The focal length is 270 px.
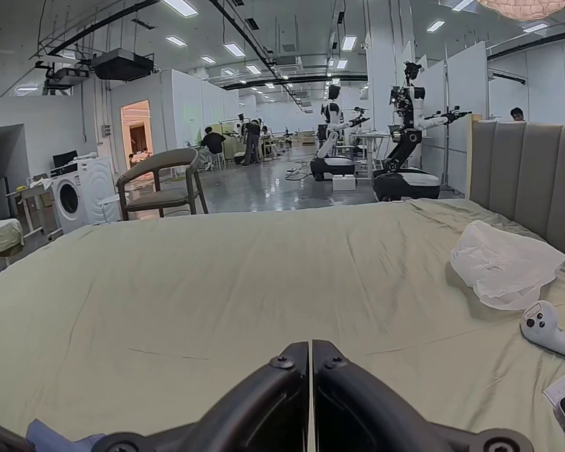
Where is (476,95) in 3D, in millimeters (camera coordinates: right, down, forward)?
(1960, -1378, 2029)

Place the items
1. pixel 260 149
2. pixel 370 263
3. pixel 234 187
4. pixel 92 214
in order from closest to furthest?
pixel 370 263 < pixel 92 214 < pixel 234 187 < pixel 260 149

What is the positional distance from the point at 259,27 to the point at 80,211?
7.455m

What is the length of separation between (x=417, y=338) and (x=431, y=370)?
0.067 m

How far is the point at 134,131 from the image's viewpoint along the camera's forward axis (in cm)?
715.8

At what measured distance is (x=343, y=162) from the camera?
3938 mm

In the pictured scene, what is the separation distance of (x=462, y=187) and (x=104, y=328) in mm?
3426

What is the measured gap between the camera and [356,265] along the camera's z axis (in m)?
0.587

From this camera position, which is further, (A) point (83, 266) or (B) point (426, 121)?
(B) point (426, 121)

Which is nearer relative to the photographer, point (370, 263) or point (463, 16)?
point (370, 263)

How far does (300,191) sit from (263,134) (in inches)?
170.31

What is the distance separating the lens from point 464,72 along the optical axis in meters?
2.183

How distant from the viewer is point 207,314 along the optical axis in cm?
46.8

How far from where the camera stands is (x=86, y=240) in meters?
0.964

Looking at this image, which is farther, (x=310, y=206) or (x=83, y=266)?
(x=310, y=206)

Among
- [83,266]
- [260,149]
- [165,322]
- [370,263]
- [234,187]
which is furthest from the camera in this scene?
[260,149]

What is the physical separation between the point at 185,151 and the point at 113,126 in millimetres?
7068

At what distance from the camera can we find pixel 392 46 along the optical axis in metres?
4.805

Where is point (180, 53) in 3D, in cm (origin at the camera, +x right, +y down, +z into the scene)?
(-330.3, -530.4, 682.1)

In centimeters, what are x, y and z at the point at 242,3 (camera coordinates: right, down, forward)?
(-130.5, -603.8, 557.1)

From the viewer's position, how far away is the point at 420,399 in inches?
9.76

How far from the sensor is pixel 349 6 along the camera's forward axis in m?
5.232

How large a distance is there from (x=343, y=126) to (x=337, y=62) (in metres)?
4.647
